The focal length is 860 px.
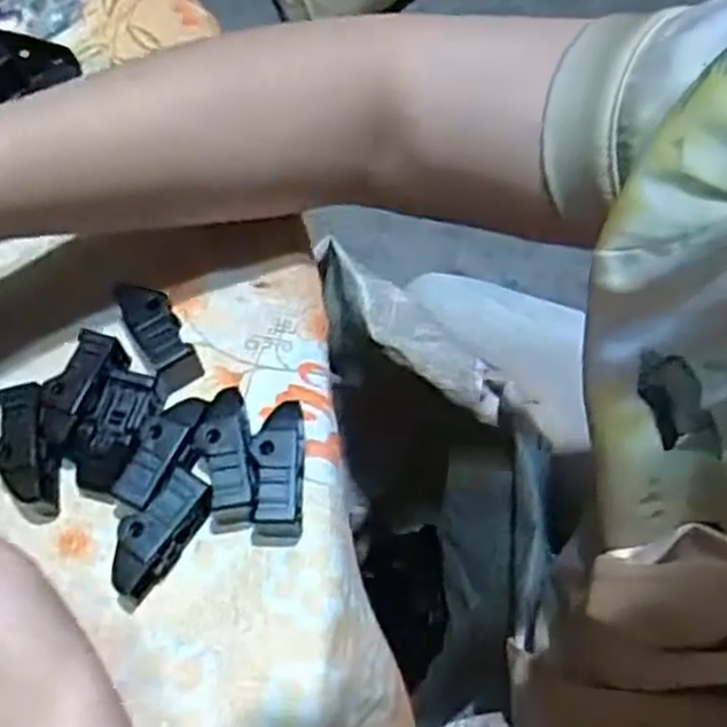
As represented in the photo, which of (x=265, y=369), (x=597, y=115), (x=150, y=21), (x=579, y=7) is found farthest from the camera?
(x=579, y=7)

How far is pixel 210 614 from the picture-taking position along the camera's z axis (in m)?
0.32

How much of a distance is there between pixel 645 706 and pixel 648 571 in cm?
5.5

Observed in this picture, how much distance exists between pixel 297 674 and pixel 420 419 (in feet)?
1.72

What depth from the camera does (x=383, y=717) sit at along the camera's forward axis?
363mm

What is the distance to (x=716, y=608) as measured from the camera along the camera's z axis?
0.29 m

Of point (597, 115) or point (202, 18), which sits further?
point (202, 18)

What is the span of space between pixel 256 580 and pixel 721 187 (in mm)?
208

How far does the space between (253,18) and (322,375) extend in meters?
1.92

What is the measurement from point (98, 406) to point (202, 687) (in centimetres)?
11.4

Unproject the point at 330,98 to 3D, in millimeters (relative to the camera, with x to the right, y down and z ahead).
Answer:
(-12, -101, 327)

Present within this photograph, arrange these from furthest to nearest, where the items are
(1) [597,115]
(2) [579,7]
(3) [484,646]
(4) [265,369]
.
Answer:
(2) [579,7], (3) [484,646], (4) [265,369], (1) [597,115]

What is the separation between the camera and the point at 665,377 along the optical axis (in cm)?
31.1

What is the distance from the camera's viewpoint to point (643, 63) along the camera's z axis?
275 mm

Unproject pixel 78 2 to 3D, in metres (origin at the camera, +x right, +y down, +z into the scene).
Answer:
(-0.157, -0.199, 0.470)

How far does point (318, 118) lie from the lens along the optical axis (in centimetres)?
32.6

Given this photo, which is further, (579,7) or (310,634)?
(579,7)

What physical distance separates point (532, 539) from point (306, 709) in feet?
0.91

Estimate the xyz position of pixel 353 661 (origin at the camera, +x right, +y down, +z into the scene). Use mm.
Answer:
(-4, 113, 329)

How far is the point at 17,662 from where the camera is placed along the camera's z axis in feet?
0.75

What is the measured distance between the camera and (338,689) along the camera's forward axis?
31.1 centimetres

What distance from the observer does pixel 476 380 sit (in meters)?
0.63

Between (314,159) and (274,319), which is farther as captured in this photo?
(274,319)
